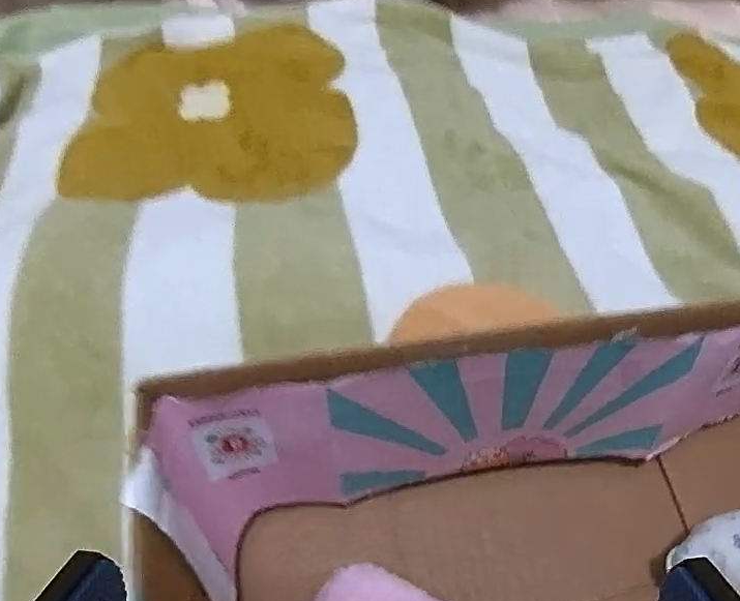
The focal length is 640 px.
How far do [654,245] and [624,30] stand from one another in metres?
0.347

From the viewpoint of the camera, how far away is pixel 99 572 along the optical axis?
0.095 meters

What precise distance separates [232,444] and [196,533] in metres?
0.038

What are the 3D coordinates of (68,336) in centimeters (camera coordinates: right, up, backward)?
(-17.2, -1.7, -33.6)

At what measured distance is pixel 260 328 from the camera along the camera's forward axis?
346 millimetres

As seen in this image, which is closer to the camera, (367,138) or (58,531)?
(58,531)

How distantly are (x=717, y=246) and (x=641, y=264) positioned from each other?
0.065 meters

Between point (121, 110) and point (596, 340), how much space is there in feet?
1.499

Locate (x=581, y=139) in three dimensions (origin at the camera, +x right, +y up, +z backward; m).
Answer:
(0.172, 0.137, -0.497)

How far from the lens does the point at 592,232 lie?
41.8 cm

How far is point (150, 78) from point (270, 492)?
1.427 feet

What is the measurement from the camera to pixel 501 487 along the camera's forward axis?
281 millimetres

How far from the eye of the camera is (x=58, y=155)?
48.1 cm

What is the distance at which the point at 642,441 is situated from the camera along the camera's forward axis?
27.2 centimetres

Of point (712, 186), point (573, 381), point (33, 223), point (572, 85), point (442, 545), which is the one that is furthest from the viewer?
point (572, 85)

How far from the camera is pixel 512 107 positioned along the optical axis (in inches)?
20.69

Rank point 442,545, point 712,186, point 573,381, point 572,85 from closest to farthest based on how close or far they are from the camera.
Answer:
point 573,381
point 442,545
point 712,186
point 572,85

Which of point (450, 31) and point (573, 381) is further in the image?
point (450, 31)

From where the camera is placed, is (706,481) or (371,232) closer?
(706,481)

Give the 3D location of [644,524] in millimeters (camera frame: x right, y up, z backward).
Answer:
(130, -104, -268)

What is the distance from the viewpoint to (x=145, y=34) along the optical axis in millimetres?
589

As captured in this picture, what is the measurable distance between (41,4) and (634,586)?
87.0 cm

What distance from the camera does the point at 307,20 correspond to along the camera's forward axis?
59.6cm
